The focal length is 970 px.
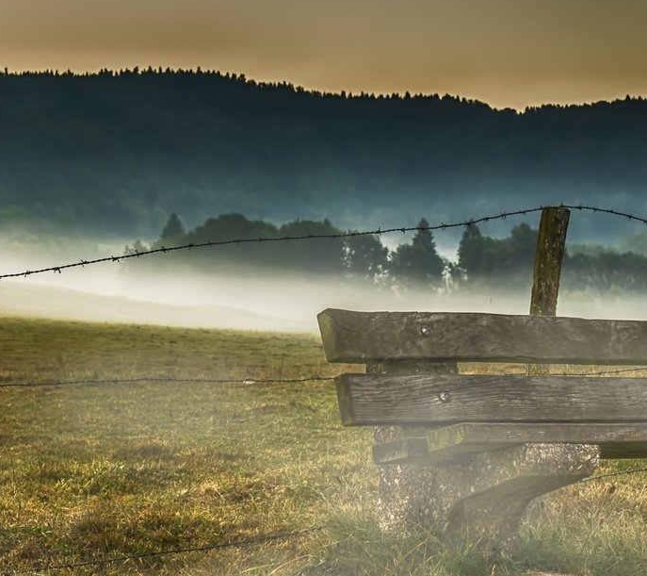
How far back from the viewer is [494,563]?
20.4 feet

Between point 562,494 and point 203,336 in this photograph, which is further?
point 203,336

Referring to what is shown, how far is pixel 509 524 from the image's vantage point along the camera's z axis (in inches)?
256

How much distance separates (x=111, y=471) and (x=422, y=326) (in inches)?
284

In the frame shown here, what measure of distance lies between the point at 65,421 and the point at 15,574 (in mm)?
11789

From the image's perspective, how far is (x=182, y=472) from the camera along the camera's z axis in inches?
492

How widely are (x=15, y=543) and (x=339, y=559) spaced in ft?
10.9

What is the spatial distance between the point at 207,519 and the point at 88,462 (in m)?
4.27

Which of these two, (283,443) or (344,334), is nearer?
(344,334)

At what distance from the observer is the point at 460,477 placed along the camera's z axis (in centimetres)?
651

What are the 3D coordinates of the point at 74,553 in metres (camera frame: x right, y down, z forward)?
(-2.03, 2.17, 7.99)

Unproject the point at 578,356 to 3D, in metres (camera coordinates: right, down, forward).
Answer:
(1.59, 0.43, 6.03)

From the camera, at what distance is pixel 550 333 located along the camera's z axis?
5.98m

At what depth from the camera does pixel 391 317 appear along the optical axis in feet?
18.8

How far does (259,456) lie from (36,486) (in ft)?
11.7

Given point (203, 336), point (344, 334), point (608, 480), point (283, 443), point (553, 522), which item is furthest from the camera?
point (203, 336)

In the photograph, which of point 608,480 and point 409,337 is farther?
point 608,480

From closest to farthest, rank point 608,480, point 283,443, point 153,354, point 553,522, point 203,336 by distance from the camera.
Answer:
1. point 553,522
2. point 608,480
3. point 283,443
4. point 153,354
5. point 203,336

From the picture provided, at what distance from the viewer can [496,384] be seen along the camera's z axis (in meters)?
5.86

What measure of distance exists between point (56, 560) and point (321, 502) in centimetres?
270

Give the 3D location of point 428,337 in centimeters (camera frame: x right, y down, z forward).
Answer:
(63, 30, 583)

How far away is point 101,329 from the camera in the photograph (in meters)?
72.1

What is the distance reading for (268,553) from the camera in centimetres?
725
